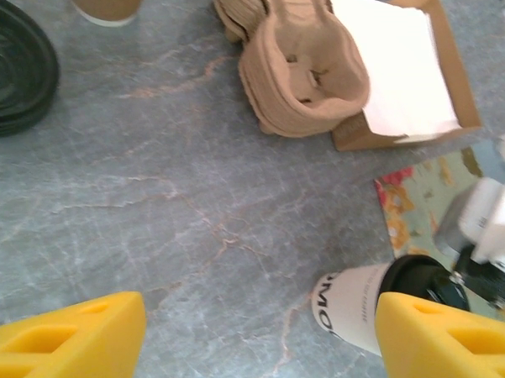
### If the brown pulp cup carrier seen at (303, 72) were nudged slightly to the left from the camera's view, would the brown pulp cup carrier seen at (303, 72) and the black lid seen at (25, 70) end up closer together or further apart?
Closer together.

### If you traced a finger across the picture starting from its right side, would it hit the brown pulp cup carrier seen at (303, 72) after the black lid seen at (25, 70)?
No.

